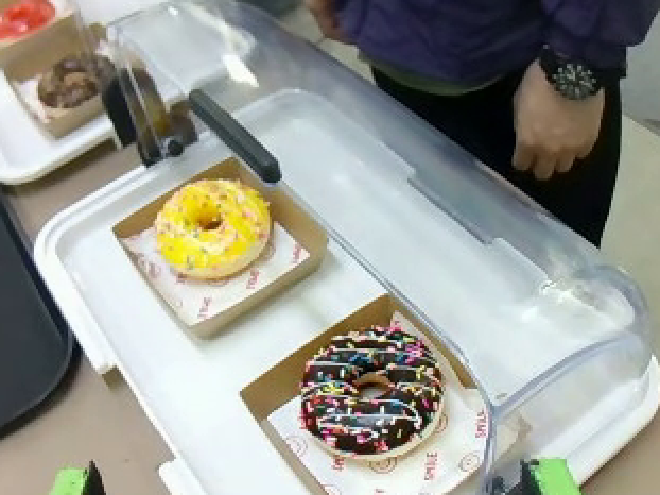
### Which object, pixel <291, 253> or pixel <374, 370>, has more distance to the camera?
It's pixel <291, 253>.

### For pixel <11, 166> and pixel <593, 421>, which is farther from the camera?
It's pixel <11, 166>.

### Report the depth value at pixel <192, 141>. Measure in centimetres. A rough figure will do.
Its depth is about 68 centimetres.

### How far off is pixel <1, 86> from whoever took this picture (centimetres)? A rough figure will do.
The depth is 86 centimetres.

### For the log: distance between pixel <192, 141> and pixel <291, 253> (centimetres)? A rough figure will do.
15 centimetres or so.

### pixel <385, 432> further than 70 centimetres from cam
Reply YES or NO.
NO

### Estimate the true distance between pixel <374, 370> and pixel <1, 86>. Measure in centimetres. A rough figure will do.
It's about 63 centimetres.

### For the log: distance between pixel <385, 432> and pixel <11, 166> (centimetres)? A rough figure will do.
About 50 centimetres.

